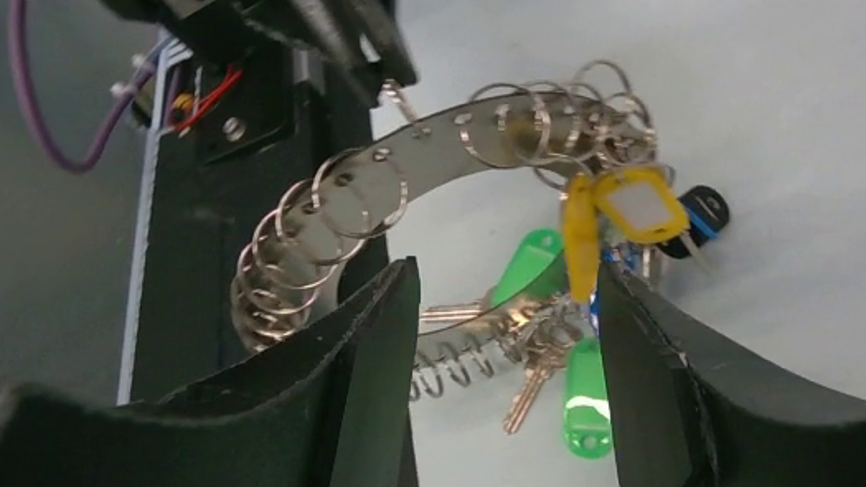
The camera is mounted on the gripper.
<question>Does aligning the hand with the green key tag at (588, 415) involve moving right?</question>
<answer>yes</answer>
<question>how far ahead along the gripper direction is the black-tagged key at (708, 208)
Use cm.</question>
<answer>roughly 9.1cm</answer>
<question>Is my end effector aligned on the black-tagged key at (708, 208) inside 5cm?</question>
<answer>no</answer>
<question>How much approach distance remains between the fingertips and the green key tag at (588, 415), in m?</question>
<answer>roughly 0.014m</answer>
